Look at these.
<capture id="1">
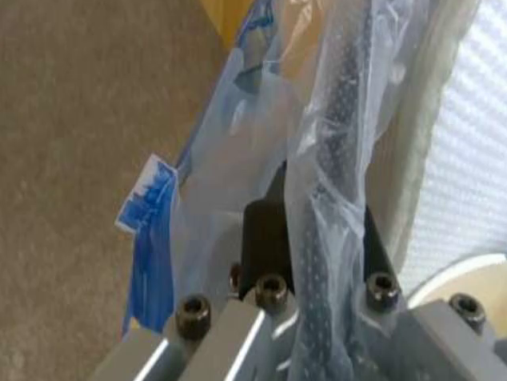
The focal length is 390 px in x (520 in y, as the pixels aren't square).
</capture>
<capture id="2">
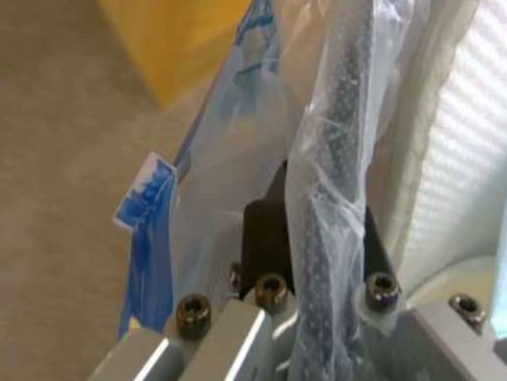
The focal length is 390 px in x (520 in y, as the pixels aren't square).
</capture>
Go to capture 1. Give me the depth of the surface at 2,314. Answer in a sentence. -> The z-distance from the camera to the surface at 2,314 is 46 centimetres.
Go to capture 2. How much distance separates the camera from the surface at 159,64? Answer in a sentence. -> The camera's distance to the surface at 159,64 comes out to 51 centimetres.
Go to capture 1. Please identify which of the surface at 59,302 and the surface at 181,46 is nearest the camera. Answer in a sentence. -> Between the surface at 59,302 and the surface at 181,46, the lens is nearest to the surface at 59,302.
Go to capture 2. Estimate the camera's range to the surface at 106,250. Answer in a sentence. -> The range from the camera to the surface at 106,250 is 50 centimetres.
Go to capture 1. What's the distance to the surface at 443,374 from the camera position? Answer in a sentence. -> Looking through the camera, the surface at 443,374 is about 8 centimetres away.
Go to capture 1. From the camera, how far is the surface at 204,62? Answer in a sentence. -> The surface at 204,62 has a depth from the camera of 62 centimetres.
